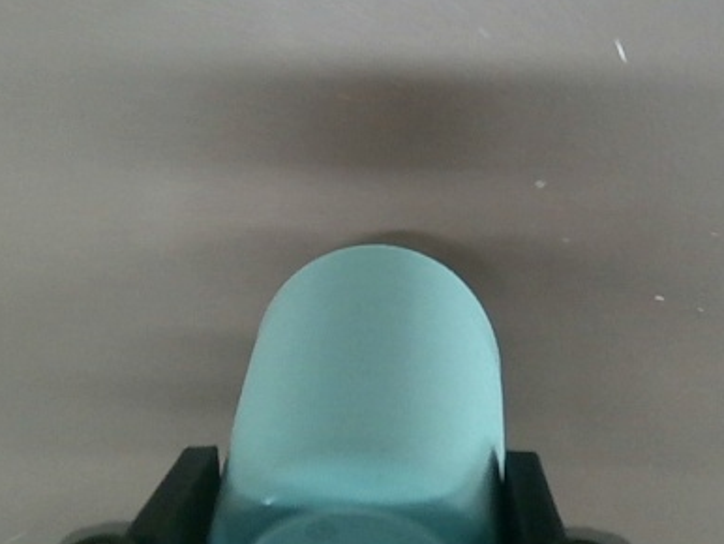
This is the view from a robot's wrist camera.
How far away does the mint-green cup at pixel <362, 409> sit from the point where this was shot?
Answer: 15.0 cm
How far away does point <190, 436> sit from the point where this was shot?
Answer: 25.7 cm
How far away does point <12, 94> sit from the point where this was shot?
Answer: 21.9 cm
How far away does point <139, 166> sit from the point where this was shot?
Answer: 22.4 cm
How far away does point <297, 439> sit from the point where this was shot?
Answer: 14.6 cm
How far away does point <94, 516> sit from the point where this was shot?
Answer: 27.2 cm
